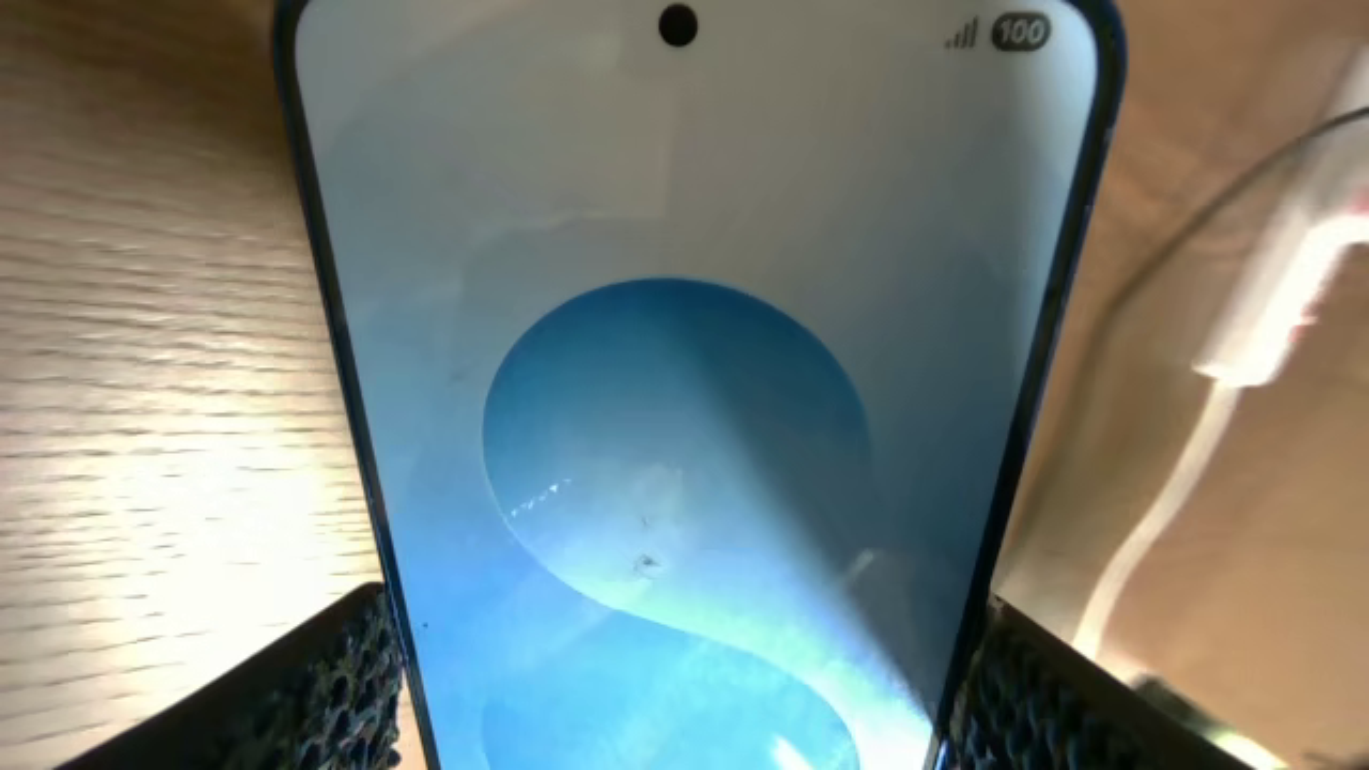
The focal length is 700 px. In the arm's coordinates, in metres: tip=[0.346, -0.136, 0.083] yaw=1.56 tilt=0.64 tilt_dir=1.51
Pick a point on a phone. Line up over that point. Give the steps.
Phone: pixel (700, 217)
Where the gripper would land: (683, 631)
Offset right in the picture ≈ -0.001 m
Offset up in the picture ≈ 0.058 m
Picture right, in the arm's axes = (cos(yaw), sin(yaw)) = (cos(1.56), sin(1.56)) = (0.011, 1.000)
Picture up, in the arm's axes = (-sin(yaw), cos(yaw)) = (-1.000, 0.011)
Move = offset right * picture right + offset up * picture up = -0.001 * (0.011, 1.000) + 0.058 * (-1.000, 0.011) = (-0.058, 0.000) m
New position = tip + move = (0.346, -0.136) + (-0.058, 0.000) = (0.288, -0.136) m
Distance to move = sqrt((-0.058)^2 + 0.000^2) = 0.058 m
Lined up to begin with (within 0.02 m)? 0.058 >= 0.02, so no
